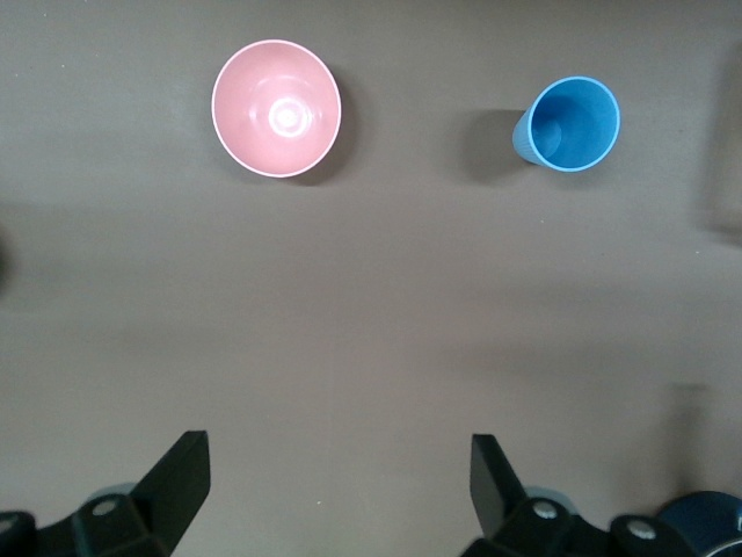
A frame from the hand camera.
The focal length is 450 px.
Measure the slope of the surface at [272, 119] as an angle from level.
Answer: About 10°
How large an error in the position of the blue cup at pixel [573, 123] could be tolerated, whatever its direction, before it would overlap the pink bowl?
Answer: About 178 mm
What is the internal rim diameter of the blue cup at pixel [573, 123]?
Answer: About 75 mm
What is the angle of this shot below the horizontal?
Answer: About 78°
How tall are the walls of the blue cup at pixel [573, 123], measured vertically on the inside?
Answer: About 105 mm
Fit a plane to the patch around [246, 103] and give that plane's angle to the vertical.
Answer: About 49°
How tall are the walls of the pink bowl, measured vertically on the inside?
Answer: About 39 mm
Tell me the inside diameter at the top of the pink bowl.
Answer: About 125 mm
